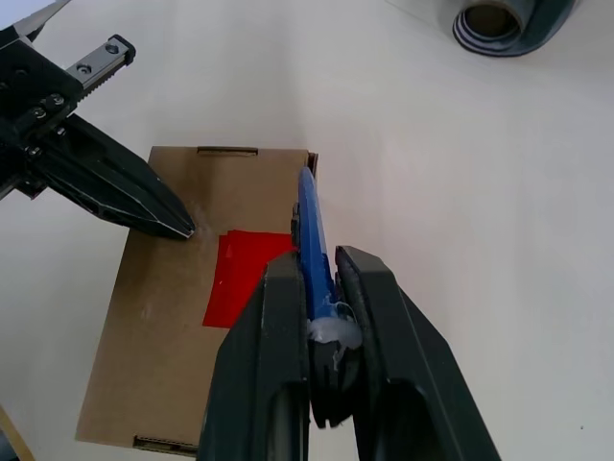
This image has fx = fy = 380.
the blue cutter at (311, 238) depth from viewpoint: 0.094 m
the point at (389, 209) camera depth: 0.244 m
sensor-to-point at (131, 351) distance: 0.151 m
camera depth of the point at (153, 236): 0.174 m
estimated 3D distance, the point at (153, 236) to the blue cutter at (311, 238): 0.106 m
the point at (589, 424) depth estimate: 0.188 m
